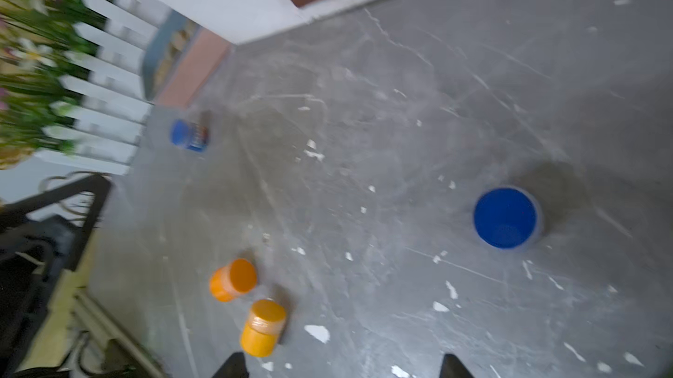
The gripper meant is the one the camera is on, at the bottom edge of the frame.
distance from camera to the orange can at 232,281 (centimetres) ... 30.0
L/R of the orange can at 232,281 w.r.t. gripper ... left
